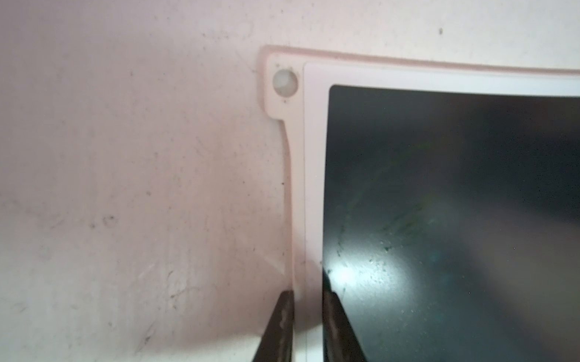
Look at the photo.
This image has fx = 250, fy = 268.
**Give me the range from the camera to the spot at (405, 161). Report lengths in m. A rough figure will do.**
0.09 meters.

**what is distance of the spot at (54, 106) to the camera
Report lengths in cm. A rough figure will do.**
8 centimeters.

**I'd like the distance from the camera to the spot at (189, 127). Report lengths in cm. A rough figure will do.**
8 centimeters.

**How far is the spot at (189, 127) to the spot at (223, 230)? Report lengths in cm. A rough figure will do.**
3 centimeters.

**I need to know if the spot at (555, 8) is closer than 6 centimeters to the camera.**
No.

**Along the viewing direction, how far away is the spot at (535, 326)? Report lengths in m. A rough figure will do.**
0.11 meters.

